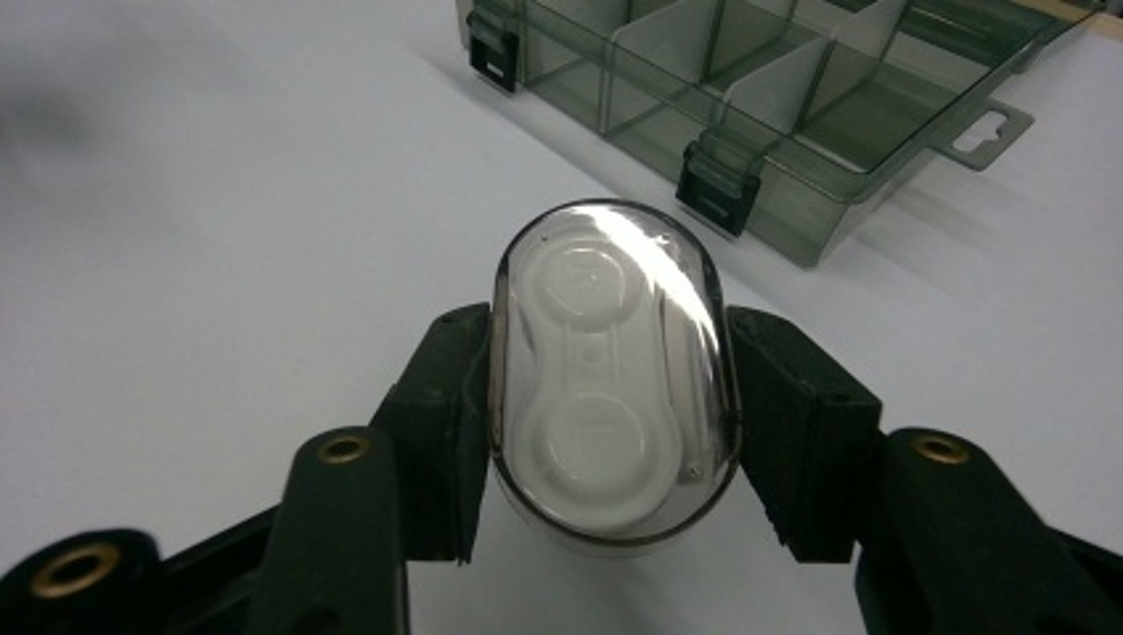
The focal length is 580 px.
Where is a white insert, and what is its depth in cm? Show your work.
Location: (610, 363)
Edges: (595, 239), (595, 530)
Apparent span = 530 - 239 = 291 px
Real span ~ 4.2 cm
Distance from the camera = focal length * real span / apparent span = 580 * 4.2 / 291 = 8.4 cm
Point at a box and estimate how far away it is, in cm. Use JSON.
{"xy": [780, 107], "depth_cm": 20.7}
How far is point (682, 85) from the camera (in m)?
0.182
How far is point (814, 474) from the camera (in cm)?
7.2
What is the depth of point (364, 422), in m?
0.152
